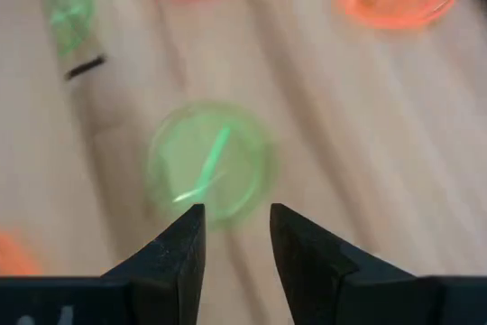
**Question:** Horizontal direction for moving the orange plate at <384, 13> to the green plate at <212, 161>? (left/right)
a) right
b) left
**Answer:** b)

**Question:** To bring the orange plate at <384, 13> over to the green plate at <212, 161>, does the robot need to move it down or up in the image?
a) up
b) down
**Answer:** b)

